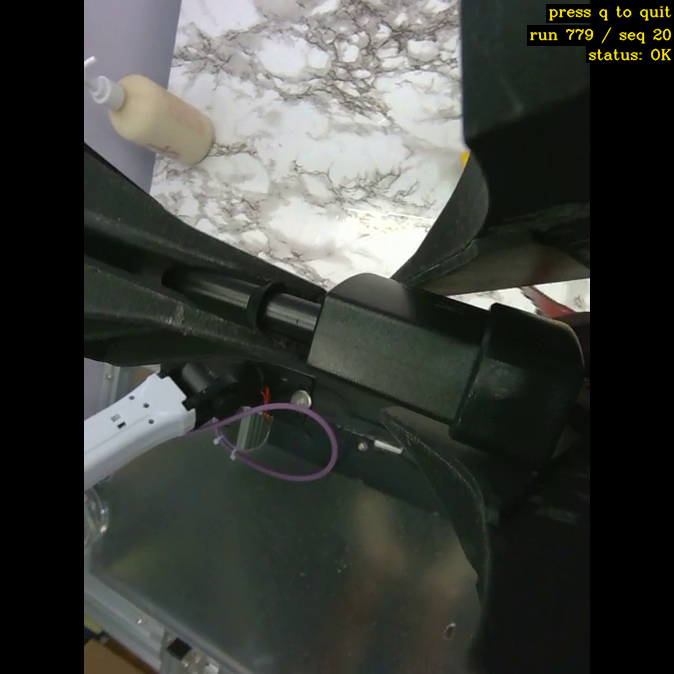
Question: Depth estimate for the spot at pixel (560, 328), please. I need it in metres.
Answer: 0.085 meters.

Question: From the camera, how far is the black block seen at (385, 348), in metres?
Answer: 0.084 meters.

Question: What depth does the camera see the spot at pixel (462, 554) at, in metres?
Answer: 0.490 meters.

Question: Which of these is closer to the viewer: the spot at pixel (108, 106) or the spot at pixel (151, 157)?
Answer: The spot at pixel (108, 106).

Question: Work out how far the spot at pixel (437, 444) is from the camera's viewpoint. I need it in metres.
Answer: 0.099 meters.

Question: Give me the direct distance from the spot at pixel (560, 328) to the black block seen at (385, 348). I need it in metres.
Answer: 0.037 meters.

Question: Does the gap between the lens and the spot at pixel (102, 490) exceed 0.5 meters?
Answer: Yes.

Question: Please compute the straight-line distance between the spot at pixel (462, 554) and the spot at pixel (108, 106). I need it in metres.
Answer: 0.674 meters.

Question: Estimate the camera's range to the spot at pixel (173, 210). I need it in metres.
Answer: 0.631 meters.

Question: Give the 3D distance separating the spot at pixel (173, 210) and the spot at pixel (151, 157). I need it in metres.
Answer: 0.110 meters.

